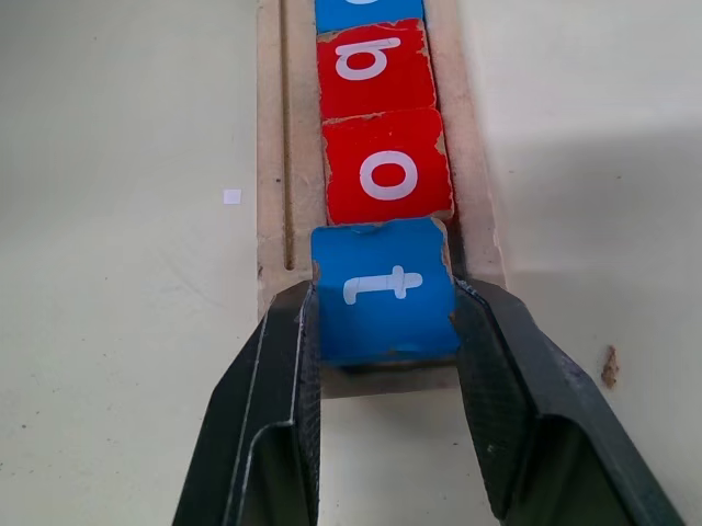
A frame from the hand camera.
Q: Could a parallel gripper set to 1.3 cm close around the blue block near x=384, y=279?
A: No.
